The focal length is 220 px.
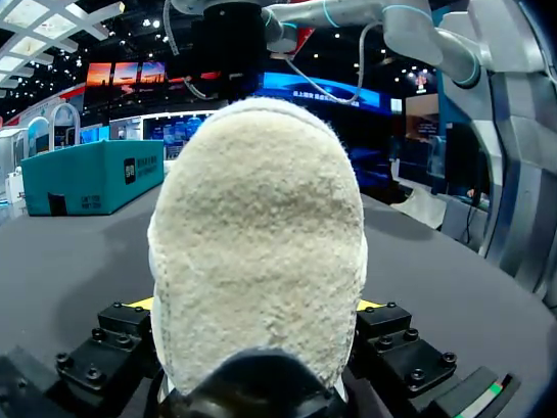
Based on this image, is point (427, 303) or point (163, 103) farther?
point (163, 103)

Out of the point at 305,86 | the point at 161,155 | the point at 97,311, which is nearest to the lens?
the point at 97,311

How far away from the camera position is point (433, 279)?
182 millimetres

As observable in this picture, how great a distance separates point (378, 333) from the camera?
0.212ft

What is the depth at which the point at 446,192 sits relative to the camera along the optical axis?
5.595 ft

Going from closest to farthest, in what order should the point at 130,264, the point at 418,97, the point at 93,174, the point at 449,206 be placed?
the point at 130,264
the point at 93,174
the point at 449,206
the point at 418,97

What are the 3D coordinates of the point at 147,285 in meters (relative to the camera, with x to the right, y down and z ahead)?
(-0.115, 0.067, 0.157)

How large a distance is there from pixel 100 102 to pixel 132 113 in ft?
3.48

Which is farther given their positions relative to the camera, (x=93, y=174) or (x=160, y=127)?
(x=160, y=127)

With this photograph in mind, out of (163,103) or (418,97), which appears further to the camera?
(163,103)

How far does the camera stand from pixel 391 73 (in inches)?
143.91

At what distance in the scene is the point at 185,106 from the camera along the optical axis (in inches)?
178.21

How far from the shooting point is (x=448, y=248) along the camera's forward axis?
25.4cm

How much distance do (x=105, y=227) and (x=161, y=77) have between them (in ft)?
18.42

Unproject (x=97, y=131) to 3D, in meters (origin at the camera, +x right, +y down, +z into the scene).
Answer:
(-4.488, -2.037, 3.755)

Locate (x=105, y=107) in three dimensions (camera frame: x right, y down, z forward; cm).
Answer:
(-424.5, -261.9, 367.1)

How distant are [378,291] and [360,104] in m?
2.93

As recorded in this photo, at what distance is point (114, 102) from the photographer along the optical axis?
374.5 cm

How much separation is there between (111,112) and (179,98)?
1831 millimetres

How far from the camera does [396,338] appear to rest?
6.1 cm

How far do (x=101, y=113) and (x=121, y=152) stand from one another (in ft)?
18.85

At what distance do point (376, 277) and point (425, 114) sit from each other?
4.79 metres

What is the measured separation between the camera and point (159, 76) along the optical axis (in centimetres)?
399.8
